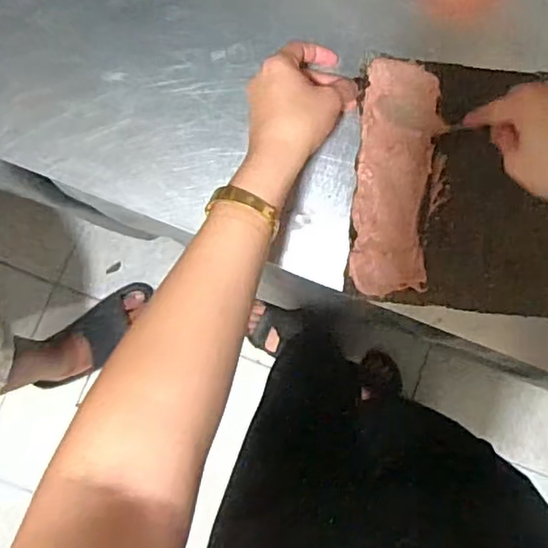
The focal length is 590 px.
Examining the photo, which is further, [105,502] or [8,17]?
[8,17]

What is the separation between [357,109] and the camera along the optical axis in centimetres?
47.4

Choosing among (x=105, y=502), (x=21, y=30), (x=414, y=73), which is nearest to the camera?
(x=105, y=502)

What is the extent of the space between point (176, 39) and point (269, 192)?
0.665ft

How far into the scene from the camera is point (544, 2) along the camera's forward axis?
470mm

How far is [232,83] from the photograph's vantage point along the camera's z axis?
1.600ft

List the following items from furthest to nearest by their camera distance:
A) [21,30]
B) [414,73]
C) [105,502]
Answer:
[21,30]
[414,73]
[105,502]

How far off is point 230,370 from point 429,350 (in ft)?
3.195

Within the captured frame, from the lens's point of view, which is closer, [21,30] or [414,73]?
[414,73]

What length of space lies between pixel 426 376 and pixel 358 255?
0.869m

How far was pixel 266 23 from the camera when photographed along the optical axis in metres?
0.490

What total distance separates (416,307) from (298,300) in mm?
693

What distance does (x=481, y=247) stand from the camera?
1.538 ft

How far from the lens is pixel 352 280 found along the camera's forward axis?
1.520 ft

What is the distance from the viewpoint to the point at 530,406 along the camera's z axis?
1.251 metres

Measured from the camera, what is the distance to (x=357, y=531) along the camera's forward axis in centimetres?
54.7

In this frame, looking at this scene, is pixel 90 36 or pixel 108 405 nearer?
pixel 108 405

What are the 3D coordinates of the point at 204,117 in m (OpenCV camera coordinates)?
(-0.056, -0.132, 0.490)

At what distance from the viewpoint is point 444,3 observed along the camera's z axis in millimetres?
473

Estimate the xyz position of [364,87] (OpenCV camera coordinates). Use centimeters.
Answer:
(7.5, -15.5, 47.1)

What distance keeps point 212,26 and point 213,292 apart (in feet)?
0.869

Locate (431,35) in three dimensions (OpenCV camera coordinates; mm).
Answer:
(135, -205, 476)

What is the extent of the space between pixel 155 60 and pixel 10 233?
37.86 inches
